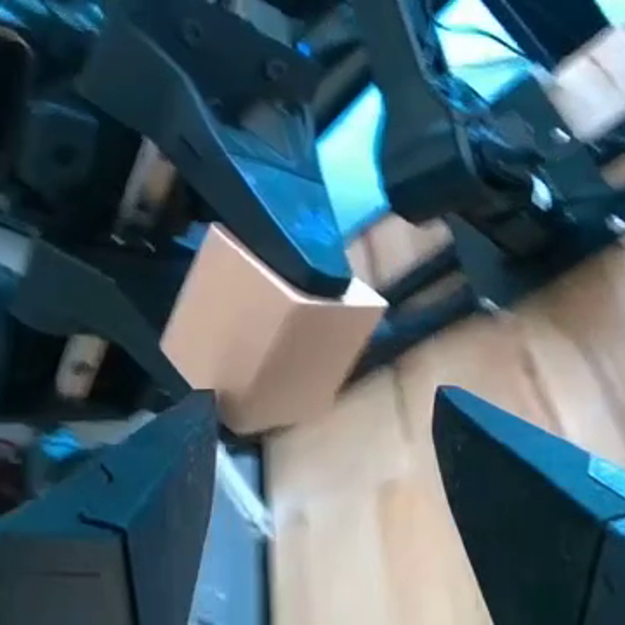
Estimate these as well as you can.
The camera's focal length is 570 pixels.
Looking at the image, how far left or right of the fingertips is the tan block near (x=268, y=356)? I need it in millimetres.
Close to 12 mm left.
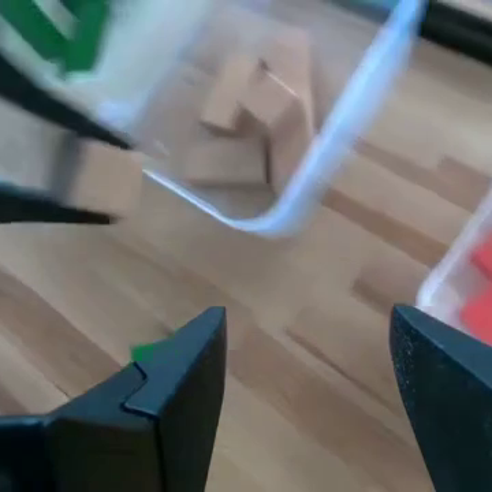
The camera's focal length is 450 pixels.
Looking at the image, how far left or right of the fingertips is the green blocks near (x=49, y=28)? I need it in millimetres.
Close to 197 mm left.
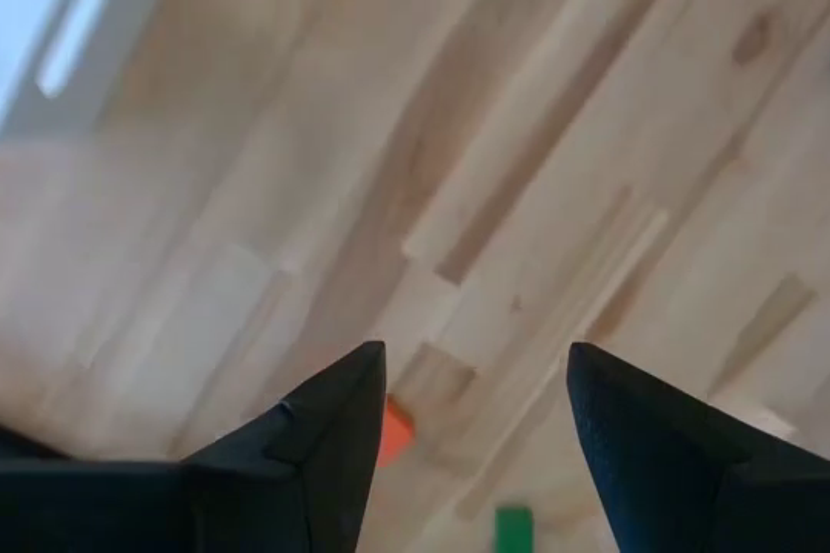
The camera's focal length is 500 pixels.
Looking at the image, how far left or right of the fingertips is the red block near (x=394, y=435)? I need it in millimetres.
Close to 39 mm left.
